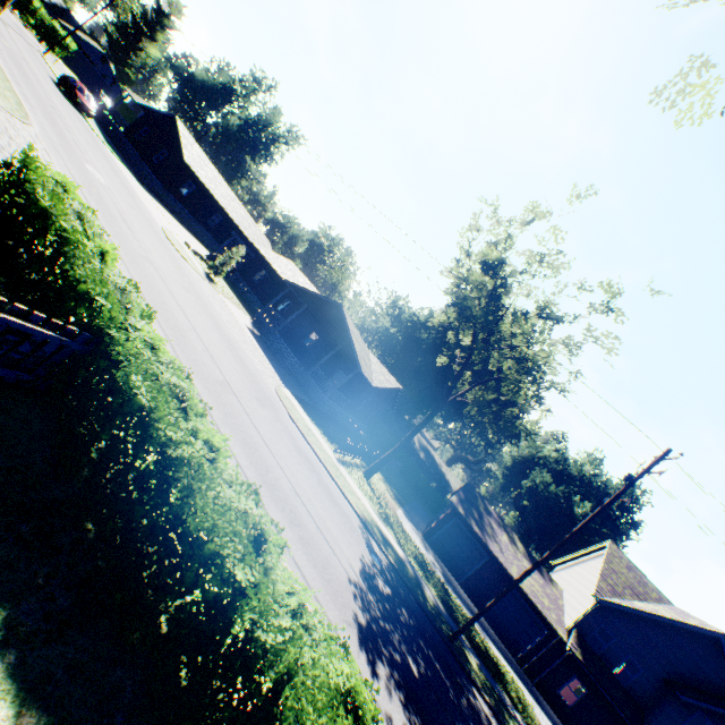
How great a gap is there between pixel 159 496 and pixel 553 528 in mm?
61910

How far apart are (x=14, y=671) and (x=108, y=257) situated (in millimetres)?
6591

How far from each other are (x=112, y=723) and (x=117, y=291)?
611cm

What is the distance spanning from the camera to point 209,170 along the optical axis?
41.4m

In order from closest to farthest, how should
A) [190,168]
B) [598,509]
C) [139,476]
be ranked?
[139,476] < [598,509] < [190,168]

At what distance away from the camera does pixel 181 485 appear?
446 centimetres

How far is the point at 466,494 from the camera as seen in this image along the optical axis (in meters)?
30.0

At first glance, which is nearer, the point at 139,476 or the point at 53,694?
the point at 53,694

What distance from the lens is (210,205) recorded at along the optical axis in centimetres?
4172

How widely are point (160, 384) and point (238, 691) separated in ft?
13.1

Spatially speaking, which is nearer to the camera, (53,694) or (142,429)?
(53,694)

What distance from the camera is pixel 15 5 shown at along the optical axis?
142 ft

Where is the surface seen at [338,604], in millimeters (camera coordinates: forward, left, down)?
(9195, 618, 6135)

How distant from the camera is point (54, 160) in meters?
15.2

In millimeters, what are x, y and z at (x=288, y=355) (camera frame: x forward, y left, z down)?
(29172, 5971, -593)

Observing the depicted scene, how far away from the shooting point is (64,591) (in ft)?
13.3

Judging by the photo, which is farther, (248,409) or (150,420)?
(248,409)

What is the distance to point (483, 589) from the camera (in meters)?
25.9

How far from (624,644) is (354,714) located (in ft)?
96.2

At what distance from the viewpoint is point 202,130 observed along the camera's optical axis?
259 ft

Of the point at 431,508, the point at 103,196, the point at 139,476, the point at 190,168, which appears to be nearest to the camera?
the point at 139,476

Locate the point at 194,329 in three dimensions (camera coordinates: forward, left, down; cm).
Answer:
(1523, 707, -140)

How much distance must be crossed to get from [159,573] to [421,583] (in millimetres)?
16190
